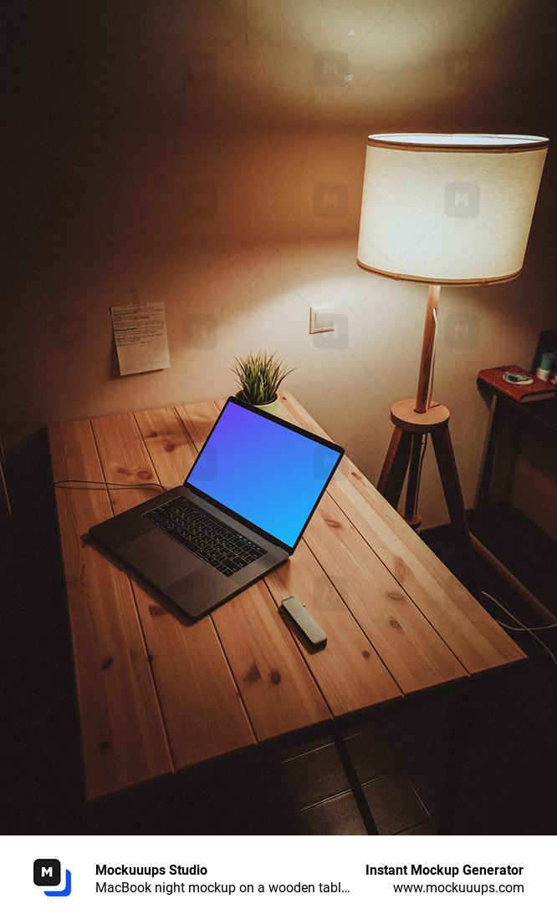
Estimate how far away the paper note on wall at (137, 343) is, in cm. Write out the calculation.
Edge pixels: (137, 304), (145, 373)
True span ≈ 20.6 cm
Span in pixels = √((145 − 137)² + (373 − 304)²) = 69 px
Focal length ≈ 550 px
Distance = focal length × true span / span in pixels = 550 × 20.6 / 69 = 164.2 cm
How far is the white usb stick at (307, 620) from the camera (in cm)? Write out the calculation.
Edge pixels: (285, 598), (324, 647)
True span ≈ 11.3 cm
Span in pixels = √((324 − 285)² + (647 − 598)²) = 63 px
Distance = focal length × true span / span in pixels = 550 × 11.3 / 63 = 98.7 cm
